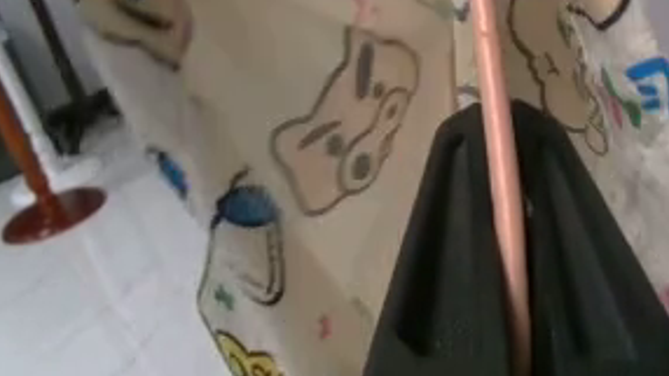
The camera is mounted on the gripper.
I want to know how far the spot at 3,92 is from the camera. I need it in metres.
2.957 metres
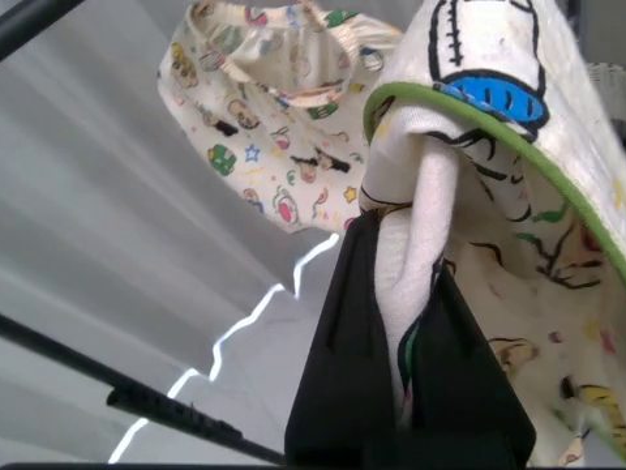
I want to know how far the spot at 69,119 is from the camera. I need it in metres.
1.006 metres
